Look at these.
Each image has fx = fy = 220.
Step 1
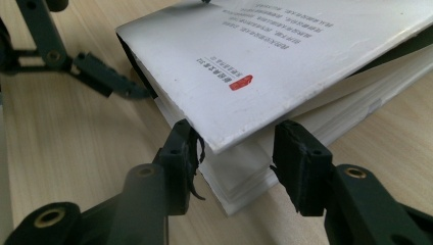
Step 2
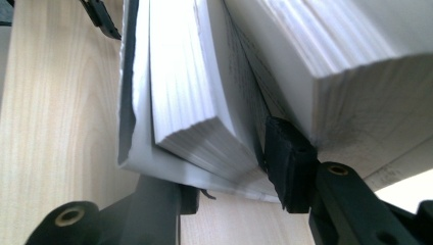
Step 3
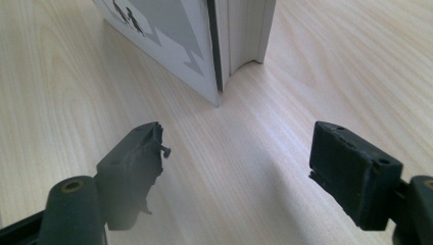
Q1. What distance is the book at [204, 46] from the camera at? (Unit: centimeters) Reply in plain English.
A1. 11.4 cm or so.

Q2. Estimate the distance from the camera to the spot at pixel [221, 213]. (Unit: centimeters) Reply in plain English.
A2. Roughly 14.5 cm from the viewpoint.

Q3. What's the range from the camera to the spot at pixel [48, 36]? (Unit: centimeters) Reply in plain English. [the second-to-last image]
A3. 22.9 cm or so.

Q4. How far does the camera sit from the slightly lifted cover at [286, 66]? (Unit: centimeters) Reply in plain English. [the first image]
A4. 7.7 cm.

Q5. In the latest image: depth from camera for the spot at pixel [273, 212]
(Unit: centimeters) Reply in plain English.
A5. Close to 14.2 cm.

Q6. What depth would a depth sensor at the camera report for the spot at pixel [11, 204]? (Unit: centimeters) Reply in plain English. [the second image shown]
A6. Roughly 16.6 cm from the viewpoint.

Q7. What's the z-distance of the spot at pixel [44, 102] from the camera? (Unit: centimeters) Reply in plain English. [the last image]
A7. It's roughly 18.5 cm from the lens.

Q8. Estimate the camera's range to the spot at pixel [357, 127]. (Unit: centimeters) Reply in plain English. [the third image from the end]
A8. That's 14.5 cm.

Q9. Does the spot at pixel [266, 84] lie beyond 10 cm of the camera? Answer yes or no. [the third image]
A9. yes

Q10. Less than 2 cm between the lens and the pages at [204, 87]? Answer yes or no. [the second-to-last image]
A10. no

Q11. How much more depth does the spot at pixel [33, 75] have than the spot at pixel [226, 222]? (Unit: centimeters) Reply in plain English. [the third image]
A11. Just about 5.3 cm.

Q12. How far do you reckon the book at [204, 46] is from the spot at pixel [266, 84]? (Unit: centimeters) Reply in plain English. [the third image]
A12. I get 7.5 cm.

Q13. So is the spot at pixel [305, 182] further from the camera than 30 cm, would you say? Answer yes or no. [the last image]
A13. no

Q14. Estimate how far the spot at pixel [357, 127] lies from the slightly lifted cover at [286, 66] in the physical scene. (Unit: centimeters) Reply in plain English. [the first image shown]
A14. ~9.9 cm

